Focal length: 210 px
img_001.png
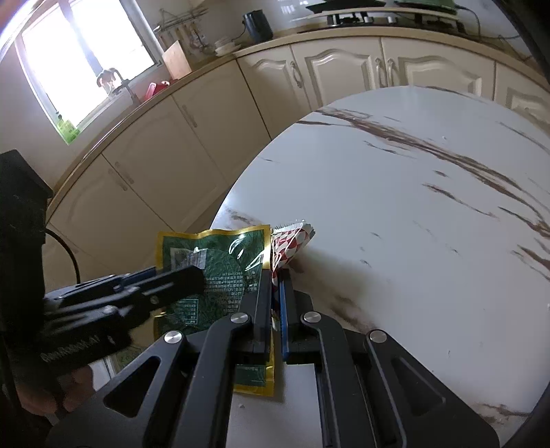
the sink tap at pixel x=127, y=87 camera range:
0.923 meters
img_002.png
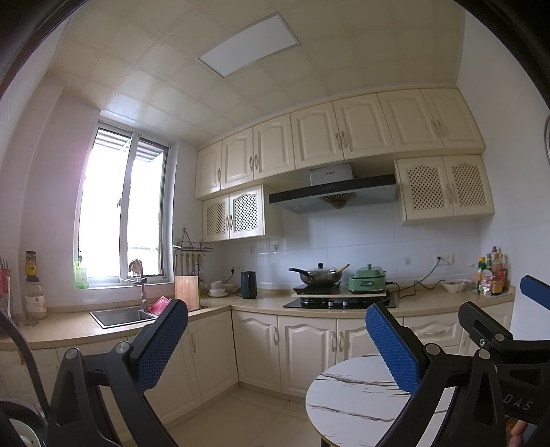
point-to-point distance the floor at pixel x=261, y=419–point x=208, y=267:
1.500 meters
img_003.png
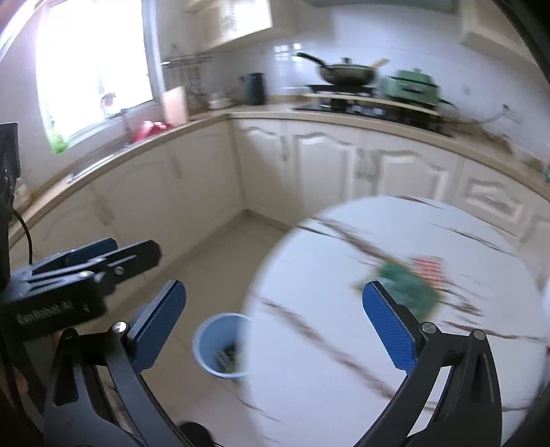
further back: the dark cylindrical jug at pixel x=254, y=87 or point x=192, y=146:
the dark cylindrical jug at pixel x=254, y=87
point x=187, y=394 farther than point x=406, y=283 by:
0.379 meters
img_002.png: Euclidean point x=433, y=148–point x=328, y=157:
0.821 meters
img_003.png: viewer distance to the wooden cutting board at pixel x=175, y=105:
1.056 meters
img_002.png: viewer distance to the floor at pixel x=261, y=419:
1.119 meters
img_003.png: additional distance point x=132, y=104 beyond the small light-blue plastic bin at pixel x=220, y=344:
0.397 meters
